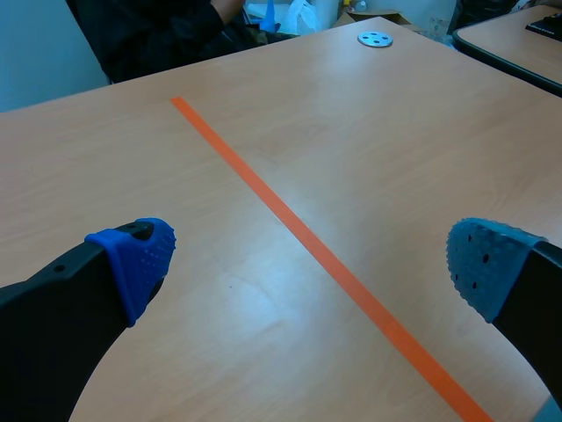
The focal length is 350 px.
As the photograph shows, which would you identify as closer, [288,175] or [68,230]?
[68,230]

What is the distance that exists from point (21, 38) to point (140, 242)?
108.1 cm

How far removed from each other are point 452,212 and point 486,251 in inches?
13.82

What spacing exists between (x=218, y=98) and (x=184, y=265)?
0.299m

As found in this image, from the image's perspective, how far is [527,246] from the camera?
8.0 cm

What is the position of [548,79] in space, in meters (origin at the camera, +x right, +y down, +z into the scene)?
(0.509, -0.266, 0.658)

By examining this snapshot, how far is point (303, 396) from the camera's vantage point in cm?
28.0

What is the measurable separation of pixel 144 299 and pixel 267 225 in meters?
0.290

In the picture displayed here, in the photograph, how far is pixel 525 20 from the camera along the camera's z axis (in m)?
0.859

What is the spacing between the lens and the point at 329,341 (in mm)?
309

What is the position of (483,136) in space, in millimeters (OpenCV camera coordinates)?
(293, -119, 504)

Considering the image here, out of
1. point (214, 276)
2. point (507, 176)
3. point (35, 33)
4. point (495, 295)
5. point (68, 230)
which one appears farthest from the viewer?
point (35, 33)

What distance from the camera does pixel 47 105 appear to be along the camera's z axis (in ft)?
1.692

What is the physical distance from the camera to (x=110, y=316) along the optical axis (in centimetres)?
8.6

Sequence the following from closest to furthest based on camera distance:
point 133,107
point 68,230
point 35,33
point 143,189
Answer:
point 68,230, point 143,189, point 133,107, point 35,33

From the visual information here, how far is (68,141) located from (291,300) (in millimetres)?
373

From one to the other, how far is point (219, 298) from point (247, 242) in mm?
70

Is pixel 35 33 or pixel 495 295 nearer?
pixel 495 295

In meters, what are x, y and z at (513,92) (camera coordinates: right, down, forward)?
(0.393, -0.214, 0.585)

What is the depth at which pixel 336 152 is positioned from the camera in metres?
0.469

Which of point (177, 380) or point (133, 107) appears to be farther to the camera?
point (133, 107)

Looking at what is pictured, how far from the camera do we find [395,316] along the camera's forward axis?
326mm

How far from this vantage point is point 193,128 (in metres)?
0.489
